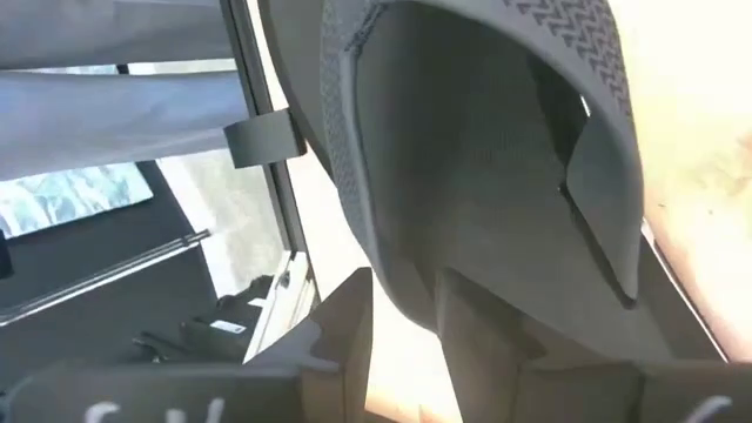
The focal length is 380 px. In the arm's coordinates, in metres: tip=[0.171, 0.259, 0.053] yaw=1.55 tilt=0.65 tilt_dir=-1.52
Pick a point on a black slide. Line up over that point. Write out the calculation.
Black slide: pixel (494, 176)
Where the gripper would land: (473, 227)
Gap right in the picture: about 0.004 m
Gap up in the picture: about 0.018 m
Picture right, in the arm's axes = (cos(yaw), sin(yaw)) = (cos(1.55), sin(1.55)) = (0.021, 1.000)
Picture up, in the arm's axes = (-sin(yaw), cos(yaw)) = (-1.000, 0.021)
Move = gap right * picture right + gap up * picture up = 0.004 * (0.021, 1.000) + 0.018 * (-1.000, 0.021) = (-0.018, 0.004) m
New position = tip + move = (0.171, 0.259) + (-0.018, 0.004) = (0.153, 0.263) m
Length of the move = sqrt((-0.018)^2 + 0.004^2) = 0.018 m
Lined up before moving (within 0.02 m)? 0.018 < 0.02, so yes
